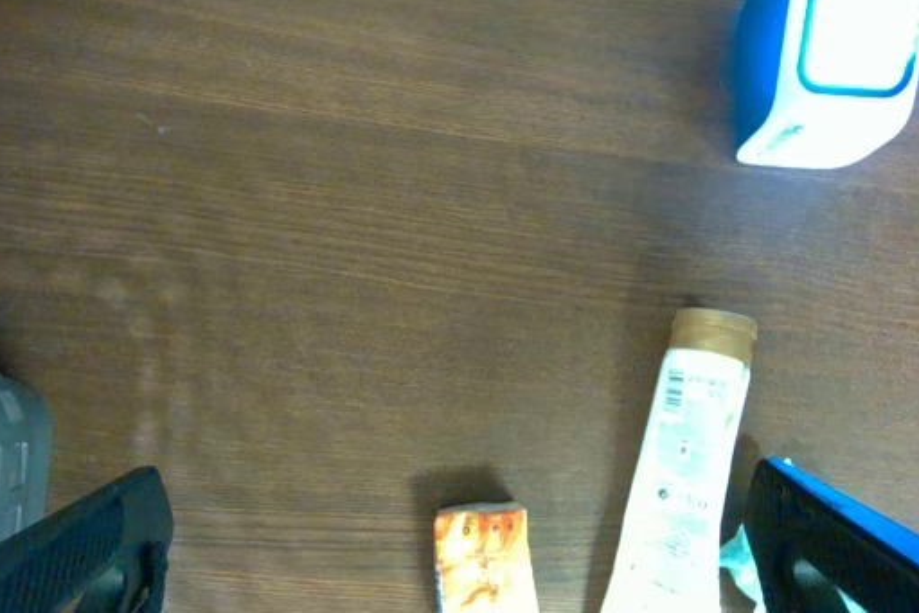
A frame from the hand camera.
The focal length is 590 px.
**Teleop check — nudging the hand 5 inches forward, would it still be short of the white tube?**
yes

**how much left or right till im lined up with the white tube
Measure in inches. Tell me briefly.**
Roughly 5.2 inches to the right.

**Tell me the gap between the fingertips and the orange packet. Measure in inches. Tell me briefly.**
approx 10.2 inches

